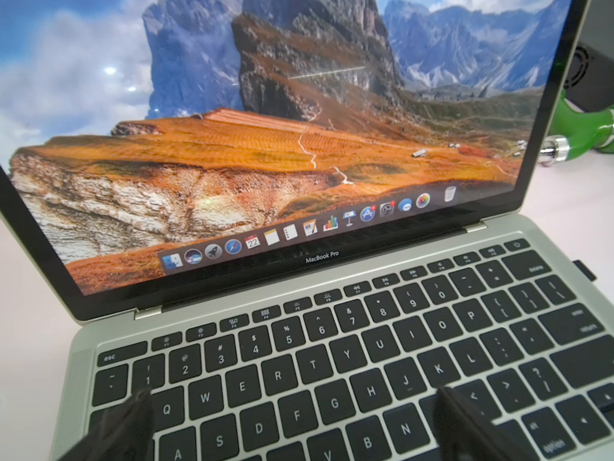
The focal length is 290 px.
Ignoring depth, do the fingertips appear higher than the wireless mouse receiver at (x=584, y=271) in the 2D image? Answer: no
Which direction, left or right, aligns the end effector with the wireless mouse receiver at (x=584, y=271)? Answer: right
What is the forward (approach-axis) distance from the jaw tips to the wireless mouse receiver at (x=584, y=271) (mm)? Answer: 97 mm
